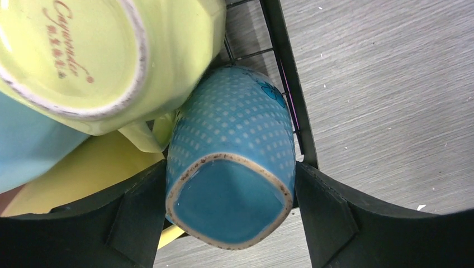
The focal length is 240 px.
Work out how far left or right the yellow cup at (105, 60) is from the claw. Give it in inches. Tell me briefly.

1.4 in left or so.

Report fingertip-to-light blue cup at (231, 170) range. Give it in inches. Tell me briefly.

Looks like 1.9 in.

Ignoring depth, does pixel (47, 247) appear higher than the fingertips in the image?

No.

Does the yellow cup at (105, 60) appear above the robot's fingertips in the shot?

Yes.

